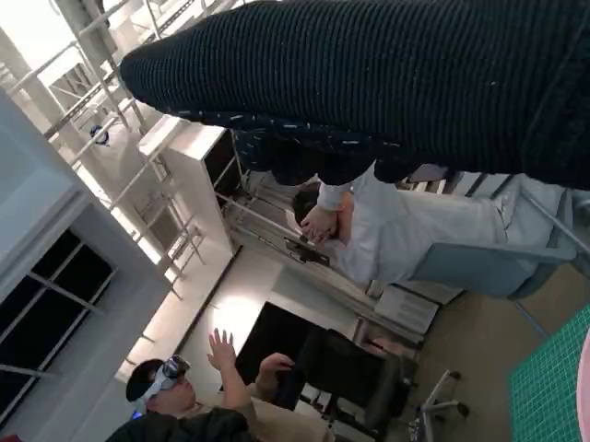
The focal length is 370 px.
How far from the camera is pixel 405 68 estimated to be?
0.204 feet

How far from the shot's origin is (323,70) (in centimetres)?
6.7

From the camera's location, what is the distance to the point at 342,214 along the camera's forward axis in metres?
1.22

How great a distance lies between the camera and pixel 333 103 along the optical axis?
68 millimetres

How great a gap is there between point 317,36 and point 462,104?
0.03 metres

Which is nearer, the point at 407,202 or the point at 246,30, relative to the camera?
the point at 246,30

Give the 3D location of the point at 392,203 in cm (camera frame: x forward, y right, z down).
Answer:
(109.2, 28.9, -4.6)

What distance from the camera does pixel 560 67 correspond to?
0.05 metres

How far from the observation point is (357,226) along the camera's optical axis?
3.725ft

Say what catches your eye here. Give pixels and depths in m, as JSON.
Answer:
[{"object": "glove", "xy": [369, 83], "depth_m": 0.064}]

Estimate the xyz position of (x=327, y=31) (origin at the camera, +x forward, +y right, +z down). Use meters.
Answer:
(0.066, 0.006, -0.034)

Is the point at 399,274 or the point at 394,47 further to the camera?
the point at 399,274

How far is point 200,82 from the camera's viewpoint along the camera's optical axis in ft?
0.25

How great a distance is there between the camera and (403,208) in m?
1.12

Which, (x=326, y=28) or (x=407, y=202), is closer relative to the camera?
(x=326, y=28)

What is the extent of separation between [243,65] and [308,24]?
1.4 centimetres
